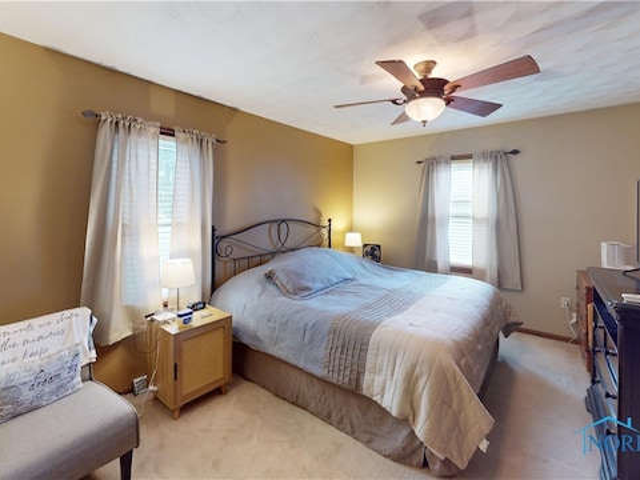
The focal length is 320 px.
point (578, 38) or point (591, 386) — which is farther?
point (591, 386)

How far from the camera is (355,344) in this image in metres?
2.04

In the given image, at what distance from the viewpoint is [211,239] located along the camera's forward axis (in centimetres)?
290

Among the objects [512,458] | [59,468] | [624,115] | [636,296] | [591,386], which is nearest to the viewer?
[59,468]

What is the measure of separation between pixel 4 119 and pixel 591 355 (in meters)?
4.42

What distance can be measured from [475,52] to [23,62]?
2798mm

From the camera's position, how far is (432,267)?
442cm

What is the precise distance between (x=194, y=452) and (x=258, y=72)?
255 centimetres

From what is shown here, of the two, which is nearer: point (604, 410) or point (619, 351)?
point (619, 351)

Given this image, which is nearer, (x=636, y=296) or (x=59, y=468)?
(x=59, y=468)

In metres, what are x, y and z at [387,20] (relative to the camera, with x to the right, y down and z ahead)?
(0.35, -1.16, 1.75)

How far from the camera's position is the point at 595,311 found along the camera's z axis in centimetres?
238

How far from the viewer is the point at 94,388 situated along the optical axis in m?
1.72

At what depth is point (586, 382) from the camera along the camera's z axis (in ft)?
9.43

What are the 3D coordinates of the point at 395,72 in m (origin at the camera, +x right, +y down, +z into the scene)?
(0.43, -0.97, 1.91)

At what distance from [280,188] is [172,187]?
139 centimetres

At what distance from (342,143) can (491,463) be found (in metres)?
4.00

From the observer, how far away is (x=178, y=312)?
7.79ft

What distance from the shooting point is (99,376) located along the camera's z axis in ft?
7.38

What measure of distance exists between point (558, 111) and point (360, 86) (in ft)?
7.53

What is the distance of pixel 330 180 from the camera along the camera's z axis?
180 inches

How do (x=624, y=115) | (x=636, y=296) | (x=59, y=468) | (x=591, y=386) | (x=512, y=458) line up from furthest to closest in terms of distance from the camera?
(x=624, y=115) > (x=591, y=386) > (x=512, y=458) > (x=636, y=296) > (x=59, y=468)

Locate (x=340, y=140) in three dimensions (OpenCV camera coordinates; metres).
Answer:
(0.28, -1.44, 4.73)
